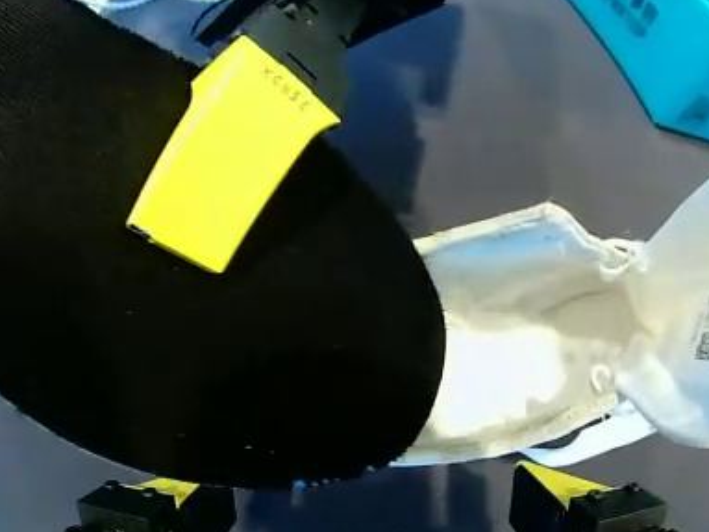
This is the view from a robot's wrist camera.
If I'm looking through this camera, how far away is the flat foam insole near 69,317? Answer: Approximately 5.1 centimetres.
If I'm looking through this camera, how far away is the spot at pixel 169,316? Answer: Approximately 6.3 centimetres.
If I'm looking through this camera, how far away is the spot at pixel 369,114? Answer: Approximately 27.3 centimetres.
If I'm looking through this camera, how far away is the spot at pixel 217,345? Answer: Approximately 6.8 centimetres.
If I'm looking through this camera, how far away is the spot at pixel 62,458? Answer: Approximately 18.6 centimetres.
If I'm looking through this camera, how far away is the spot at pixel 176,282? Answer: Approximately 6.5 centimetres.
